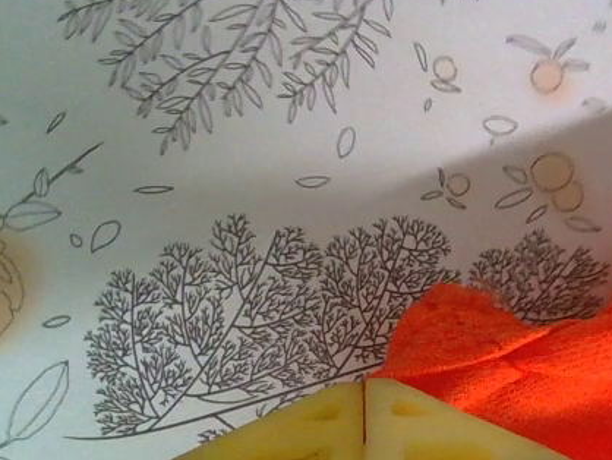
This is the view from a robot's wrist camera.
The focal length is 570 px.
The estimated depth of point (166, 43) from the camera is 134 millimetres.
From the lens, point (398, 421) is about 77 millimetres away.
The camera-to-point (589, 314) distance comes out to 140 millimetres.
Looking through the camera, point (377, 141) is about 136 millimetres away.
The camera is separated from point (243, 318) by 137 millimetres.
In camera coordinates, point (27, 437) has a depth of 137 millimetres.
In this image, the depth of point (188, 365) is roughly 137 millimetres.
